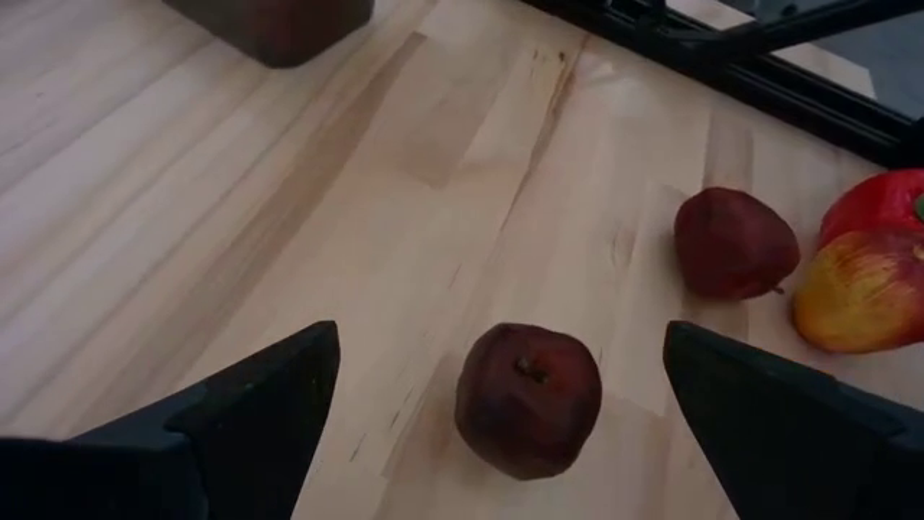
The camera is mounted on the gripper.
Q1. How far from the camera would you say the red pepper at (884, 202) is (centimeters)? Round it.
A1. Around 32 centimeters

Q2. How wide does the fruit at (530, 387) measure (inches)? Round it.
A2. Around 2 inches

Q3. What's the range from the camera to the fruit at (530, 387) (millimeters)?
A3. Around 189 millimeters

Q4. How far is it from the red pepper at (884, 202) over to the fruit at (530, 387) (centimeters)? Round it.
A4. Around 30 centimeters

